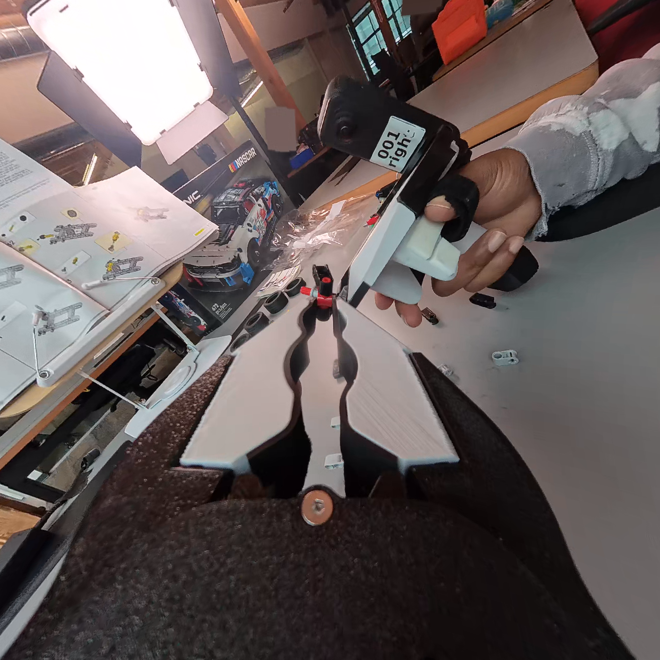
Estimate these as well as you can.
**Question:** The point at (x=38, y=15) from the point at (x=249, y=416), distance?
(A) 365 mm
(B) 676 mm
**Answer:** (B)

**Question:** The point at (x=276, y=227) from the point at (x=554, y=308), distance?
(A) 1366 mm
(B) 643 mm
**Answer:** (B)

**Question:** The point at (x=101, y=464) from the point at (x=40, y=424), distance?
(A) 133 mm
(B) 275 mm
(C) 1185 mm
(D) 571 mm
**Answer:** (C)

